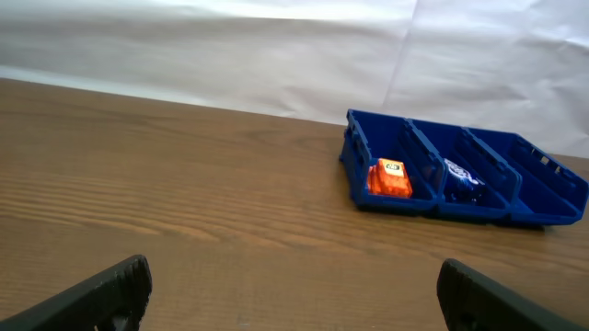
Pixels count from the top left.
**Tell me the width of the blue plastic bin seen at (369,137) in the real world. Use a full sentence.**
The width across the blue plastic bin seen at (369,137) works out to 15.1cm.

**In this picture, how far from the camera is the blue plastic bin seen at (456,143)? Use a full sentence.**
The photo places the blue plastic bin seen at (456,143) at a depth of 48.9cm.

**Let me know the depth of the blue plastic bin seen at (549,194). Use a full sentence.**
From where the picture was taken, the blue plastic bin seen at (549,194) is about 41.8cm away.

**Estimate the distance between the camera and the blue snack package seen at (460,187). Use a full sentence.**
The photo places the blue snack package seen at (460,187) at a depth of 40.2cm.

